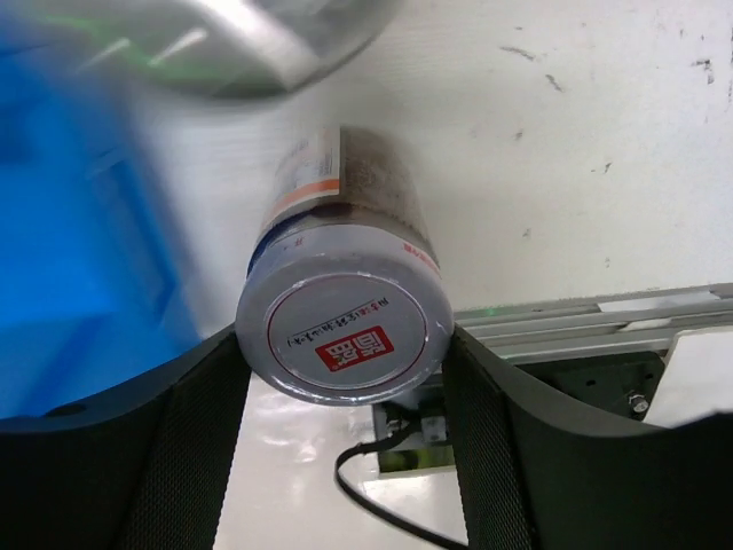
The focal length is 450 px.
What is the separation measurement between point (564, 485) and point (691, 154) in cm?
23.4

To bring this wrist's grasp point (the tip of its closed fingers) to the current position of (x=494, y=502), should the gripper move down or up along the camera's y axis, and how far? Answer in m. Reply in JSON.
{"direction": "down", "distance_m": 0.028}

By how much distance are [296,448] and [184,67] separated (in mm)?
265

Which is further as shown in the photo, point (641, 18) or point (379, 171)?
point (641, 18)

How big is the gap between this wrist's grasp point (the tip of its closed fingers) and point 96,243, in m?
0.11

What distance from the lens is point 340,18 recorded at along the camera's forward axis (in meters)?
0.18

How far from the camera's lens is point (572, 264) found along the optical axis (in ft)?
0.85

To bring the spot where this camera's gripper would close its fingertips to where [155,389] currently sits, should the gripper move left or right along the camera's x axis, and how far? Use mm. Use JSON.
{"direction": "left", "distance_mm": 36}

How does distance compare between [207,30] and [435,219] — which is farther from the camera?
[435,219]

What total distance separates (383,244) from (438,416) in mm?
243

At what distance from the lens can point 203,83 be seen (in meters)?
0.20

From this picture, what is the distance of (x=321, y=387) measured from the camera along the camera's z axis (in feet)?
0.44

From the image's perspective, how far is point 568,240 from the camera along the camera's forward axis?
250 mm

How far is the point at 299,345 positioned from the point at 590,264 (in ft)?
0.67

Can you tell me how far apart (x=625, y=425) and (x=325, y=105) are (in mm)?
179

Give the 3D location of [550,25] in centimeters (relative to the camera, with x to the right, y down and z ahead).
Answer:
(7.8, -10.9, 18.9)

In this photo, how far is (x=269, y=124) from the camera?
207 millimetres

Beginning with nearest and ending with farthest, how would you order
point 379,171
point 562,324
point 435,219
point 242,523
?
point 379,171
point 435,219
point 562,324
point 242,523

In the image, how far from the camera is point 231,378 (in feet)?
0.41

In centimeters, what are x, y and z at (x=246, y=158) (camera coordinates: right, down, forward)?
(-5.8, -5.9, 21.6)

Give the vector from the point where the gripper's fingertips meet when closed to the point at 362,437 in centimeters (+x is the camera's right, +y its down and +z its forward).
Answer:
(0.3, 9.9, 18.5)

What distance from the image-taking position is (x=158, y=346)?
0.21 meters

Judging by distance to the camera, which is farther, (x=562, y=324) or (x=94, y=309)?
(x=562, y=324)

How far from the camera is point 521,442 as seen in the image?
7.3 centimetres

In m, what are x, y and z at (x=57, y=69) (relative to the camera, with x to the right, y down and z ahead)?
(-0.099, -0.068, 0.142)

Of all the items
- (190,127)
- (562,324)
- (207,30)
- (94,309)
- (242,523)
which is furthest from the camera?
(242,523)

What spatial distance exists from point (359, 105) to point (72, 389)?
19.0cm
